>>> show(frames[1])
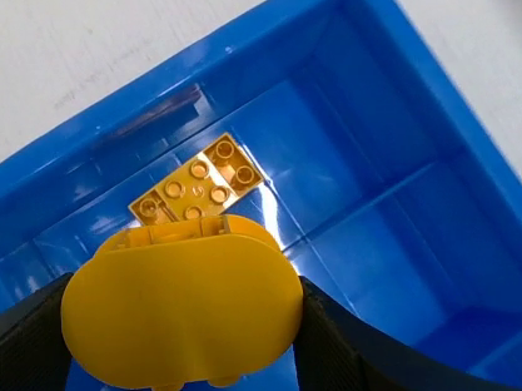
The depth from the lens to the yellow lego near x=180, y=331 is 12 cm.
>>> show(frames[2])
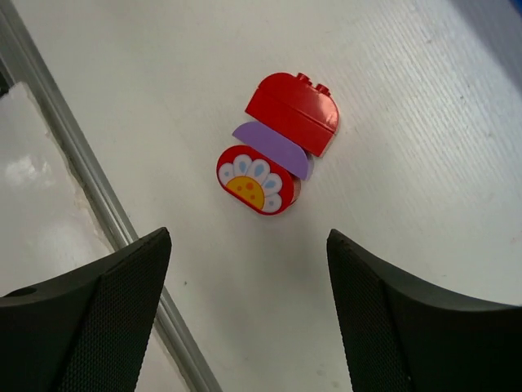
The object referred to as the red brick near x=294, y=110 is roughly 6 cm long.
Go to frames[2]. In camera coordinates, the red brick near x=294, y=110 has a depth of 22 cm.
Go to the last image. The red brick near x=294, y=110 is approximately 4 cm in width.
